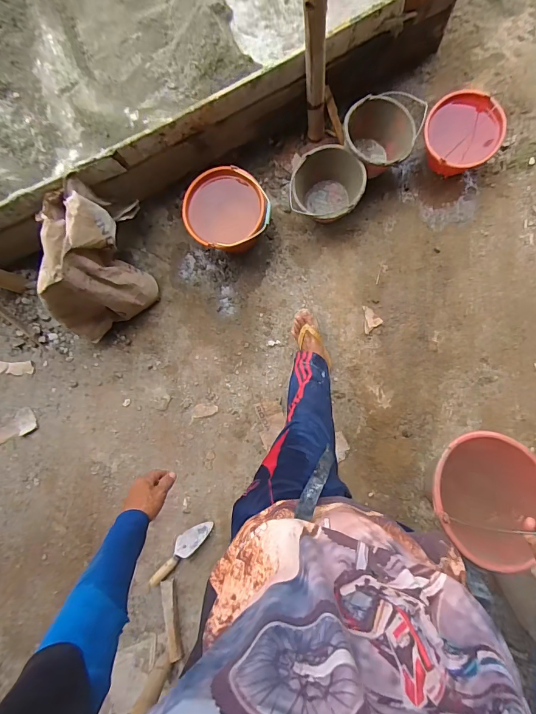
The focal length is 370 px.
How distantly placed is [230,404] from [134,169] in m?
0.872

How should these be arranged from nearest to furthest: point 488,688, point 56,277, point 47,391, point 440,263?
point 488,688 → point 56,277 → point 440,263 → point 47,391

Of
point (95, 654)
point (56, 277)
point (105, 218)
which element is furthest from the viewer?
point (105, 218)

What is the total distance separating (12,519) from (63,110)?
1655mm

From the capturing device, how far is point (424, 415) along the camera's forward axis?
1.274 metres

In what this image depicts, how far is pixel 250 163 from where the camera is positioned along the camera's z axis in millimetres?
1370

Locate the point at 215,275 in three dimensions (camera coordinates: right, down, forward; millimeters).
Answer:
(-203, -313, 1409)

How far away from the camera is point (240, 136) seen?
4.150 ft

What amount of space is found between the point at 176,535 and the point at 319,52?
1.626 m

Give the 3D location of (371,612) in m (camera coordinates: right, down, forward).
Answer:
(0.091, 0.224, 0.321)

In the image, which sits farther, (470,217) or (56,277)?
(470,217)

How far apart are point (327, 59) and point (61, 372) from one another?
1452 mm

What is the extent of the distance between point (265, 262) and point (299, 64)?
0.612 metres

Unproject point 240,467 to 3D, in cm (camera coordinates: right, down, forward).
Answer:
(-10.4, 41.8, 137.6)

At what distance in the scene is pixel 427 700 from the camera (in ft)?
0.809

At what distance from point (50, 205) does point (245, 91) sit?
70.4 cm

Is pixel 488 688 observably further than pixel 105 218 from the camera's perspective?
No

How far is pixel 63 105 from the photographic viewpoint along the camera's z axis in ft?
4.801

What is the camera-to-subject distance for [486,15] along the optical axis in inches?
51.98

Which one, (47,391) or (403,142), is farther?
(47,391)

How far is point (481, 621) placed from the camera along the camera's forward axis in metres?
0.365

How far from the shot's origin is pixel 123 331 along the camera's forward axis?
1425mm

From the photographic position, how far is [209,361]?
1384 mm
